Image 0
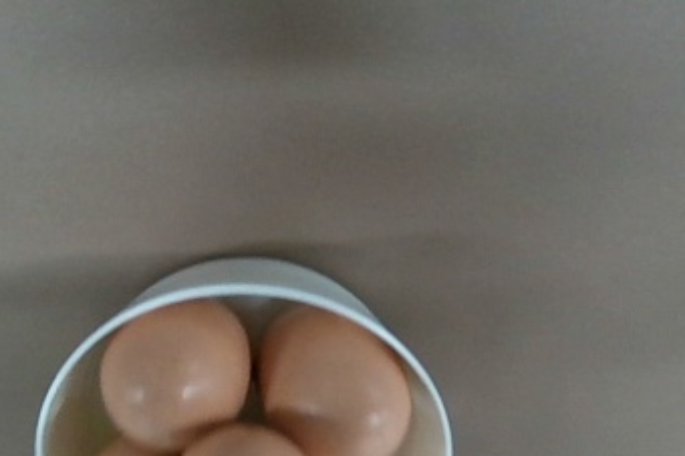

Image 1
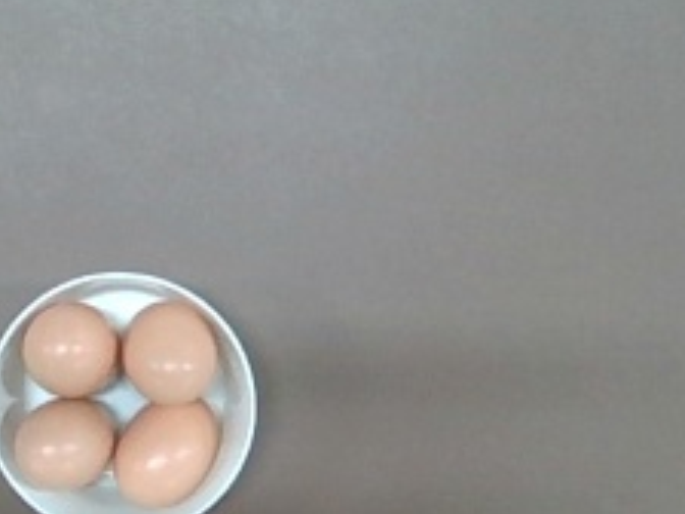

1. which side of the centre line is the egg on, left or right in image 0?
Left
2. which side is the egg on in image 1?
Left
